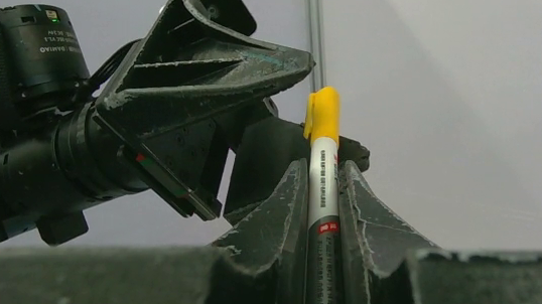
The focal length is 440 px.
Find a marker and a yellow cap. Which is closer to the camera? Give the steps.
Marker: at (320, 188), depth ≈ 13.0 cm
Yellow cap: at (323, 100), depth ≈ 19.1 cm
Comparison: 13.0 < 19.1
Closer to the camera: marker
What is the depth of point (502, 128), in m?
0.77
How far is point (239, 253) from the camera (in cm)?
7.3
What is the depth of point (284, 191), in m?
0.11
